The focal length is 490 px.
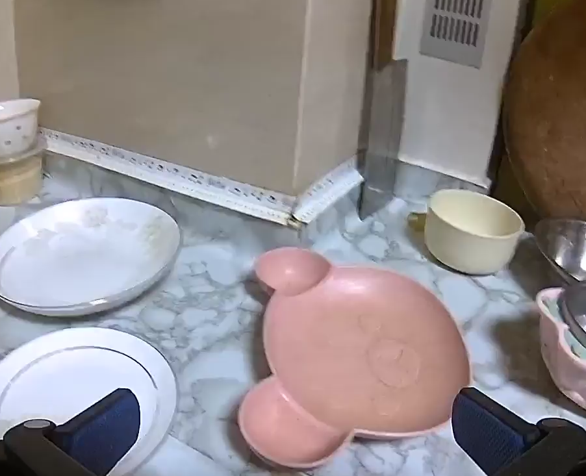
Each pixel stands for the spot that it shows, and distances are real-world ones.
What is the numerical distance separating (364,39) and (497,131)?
215 mm

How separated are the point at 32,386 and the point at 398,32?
1.862 feet

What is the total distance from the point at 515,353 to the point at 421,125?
0.336 meters

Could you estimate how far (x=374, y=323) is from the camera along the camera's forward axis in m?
0.424

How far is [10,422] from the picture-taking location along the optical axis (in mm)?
290

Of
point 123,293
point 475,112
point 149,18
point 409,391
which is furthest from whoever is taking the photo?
point 475,112

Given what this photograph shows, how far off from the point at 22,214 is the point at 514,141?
63.5 centimetres

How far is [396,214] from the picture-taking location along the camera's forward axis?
62.7 centimetres

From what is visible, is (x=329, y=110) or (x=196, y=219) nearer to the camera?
(x=329, y=110)

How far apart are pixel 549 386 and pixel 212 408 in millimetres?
287

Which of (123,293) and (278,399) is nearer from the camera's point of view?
(278,399)

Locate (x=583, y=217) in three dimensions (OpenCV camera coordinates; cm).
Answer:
(37.8, -3.2, 55.3)

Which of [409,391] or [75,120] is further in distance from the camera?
[75,120]

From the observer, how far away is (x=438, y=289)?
1.597 ft

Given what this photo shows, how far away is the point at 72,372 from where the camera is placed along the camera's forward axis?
342 mm

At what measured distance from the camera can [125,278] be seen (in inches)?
18.16

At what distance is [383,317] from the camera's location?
1.399 ft

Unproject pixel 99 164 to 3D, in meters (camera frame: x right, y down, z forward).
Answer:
(-0.244, -0.095, 0.577)

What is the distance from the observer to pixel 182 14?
44.1 centimetres

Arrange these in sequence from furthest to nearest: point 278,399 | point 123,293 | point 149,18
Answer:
1. point 149,18
2. point 123,293
3. point 278,399

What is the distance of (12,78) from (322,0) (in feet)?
1.655

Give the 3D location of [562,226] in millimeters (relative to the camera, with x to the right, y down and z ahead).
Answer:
(325, -18, 525)

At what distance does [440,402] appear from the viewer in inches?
13.07
